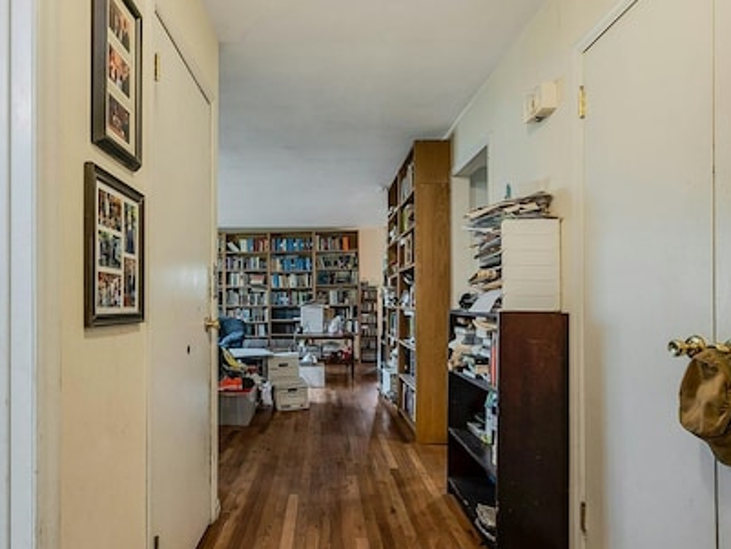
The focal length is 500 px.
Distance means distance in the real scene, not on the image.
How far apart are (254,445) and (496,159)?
251cm

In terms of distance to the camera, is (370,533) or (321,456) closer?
(370,533)

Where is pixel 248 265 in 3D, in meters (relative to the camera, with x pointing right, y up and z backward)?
(-2.09, 0.15, -8.63)

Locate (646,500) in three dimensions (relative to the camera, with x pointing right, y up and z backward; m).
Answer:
(0.82, -0.68, -1.58)

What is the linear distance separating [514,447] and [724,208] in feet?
3.53

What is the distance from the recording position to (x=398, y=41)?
8.37 feet

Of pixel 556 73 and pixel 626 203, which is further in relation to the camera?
pixel 556 73

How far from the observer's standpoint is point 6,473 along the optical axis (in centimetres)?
80

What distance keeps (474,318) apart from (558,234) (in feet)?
2.00

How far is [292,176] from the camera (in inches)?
202

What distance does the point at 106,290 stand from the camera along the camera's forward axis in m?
1.11

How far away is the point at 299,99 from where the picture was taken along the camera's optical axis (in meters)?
3.21

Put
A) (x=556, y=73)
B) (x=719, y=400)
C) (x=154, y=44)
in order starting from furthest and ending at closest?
(x=556, y=73) → (x=154, y=44) → (x=719, y=400)

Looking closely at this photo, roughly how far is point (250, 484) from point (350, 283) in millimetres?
6091

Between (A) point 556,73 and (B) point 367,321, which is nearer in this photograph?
(A) point 556,73

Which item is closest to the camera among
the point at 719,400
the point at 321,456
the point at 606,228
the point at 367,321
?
the point at 719,400

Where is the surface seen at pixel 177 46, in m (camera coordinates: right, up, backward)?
(-0.67, 0.80, -1.75)

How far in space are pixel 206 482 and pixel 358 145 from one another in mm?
2957

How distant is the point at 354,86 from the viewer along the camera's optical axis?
3.06m

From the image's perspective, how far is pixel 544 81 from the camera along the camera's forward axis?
7.52 ft

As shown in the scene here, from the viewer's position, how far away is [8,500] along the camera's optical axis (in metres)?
0.80

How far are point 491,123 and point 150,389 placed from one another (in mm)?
2377

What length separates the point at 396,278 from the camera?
5.06 meters
